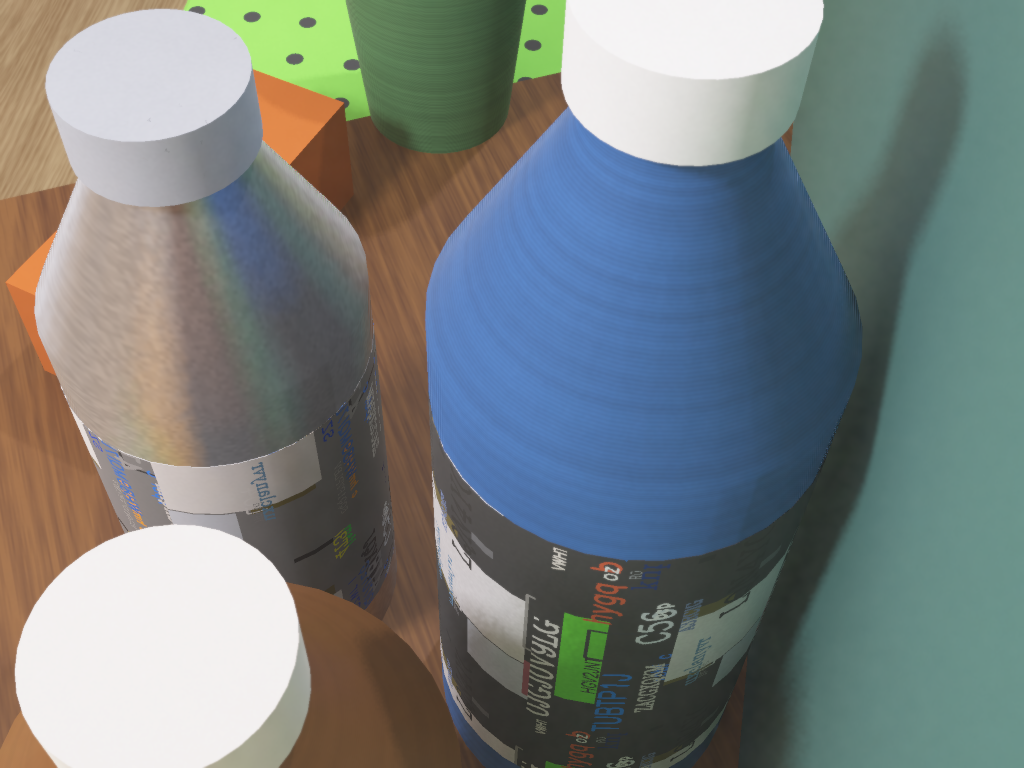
spatial distance pixel (604, 161) to the bottle at pixel (633, 389): 31 mm
pixel (448, 69)–pixel (178, 48) distance: 187 mm
the bottle at pixel (633, 389) range from camera: 169 mm
